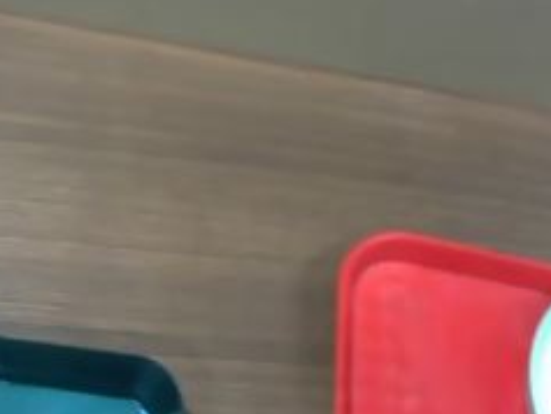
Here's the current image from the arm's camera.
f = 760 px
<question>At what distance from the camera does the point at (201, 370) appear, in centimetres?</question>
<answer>41.1 centimetres</answer>
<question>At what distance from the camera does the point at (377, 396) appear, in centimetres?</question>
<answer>43.2 centimetres</answer>
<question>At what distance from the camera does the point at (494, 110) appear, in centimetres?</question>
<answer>60.0 centimetres</answer>
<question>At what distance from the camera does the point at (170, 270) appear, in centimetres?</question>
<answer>44.0 centimetres</answer>
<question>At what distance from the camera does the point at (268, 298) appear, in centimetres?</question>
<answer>44.9 centimetres</answer>
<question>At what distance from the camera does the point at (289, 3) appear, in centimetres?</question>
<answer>52.6 centimetres</answer>
